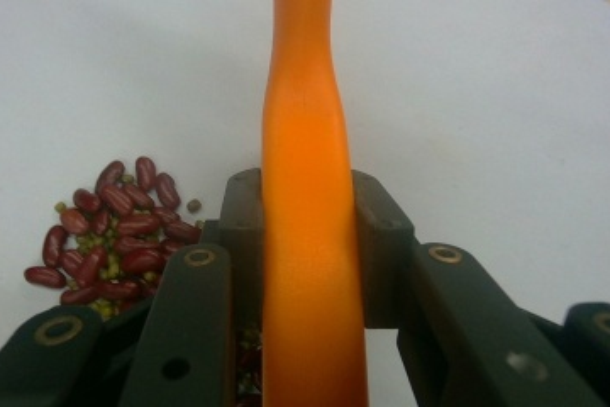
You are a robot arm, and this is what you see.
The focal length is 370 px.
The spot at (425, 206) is 0.0 inches above the table.
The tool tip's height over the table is 1.6 inches.
